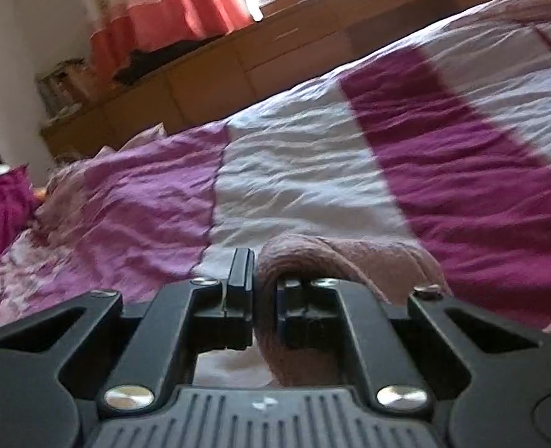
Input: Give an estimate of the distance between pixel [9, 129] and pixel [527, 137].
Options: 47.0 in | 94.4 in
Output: 94.4 in
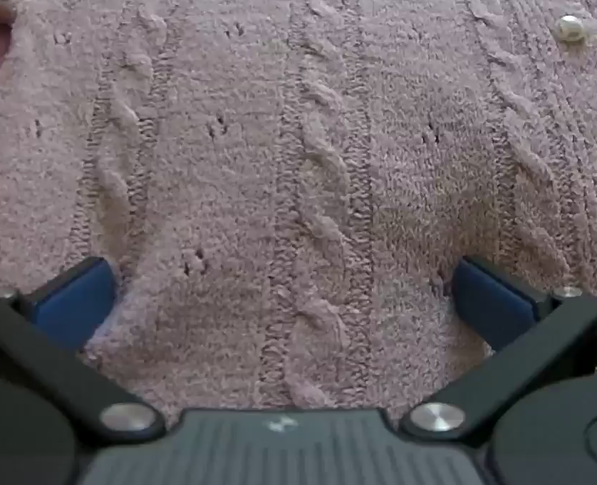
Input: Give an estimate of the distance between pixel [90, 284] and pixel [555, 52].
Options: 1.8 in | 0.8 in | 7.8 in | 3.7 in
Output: 7.8 in
